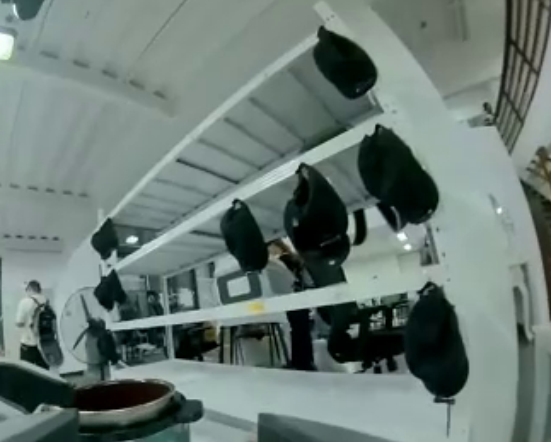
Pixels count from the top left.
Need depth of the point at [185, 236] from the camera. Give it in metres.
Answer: It's roughly 1.256 metres from the lens.
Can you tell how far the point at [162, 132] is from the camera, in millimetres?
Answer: Its depth is about 2397 millimetres.
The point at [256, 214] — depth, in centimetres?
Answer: It's about 118.9 centimetres away.
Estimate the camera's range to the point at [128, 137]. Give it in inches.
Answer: Approximately 94.5 inches.
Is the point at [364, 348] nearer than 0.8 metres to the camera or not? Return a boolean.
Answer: False
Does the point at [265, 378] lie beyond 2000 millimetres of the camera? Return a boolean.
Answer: False
